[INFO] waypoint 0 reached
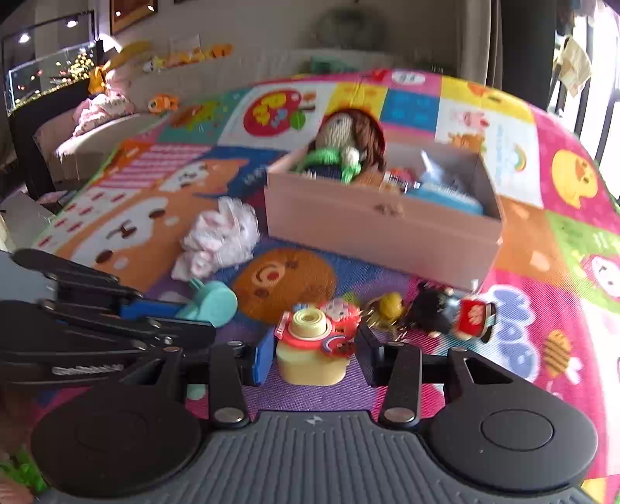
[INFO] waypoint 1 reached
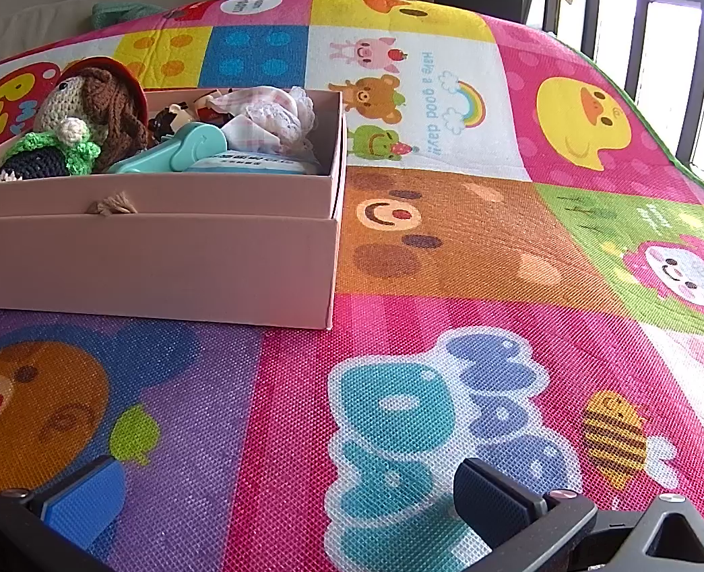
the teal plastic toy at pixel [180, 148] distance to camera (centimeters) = 24.3
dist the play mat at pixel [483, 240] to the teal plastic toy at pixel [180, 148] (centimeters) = 18.4
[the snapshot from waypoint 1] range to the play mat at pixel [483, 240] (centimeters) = 30.4
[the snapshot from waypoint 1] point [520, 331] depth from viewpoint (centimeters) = 22.8
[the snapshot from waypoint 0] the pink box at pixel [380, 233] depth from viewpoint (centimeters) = 22.4
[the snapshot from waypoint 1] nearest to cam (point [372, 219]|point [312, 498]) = point [312, 498]
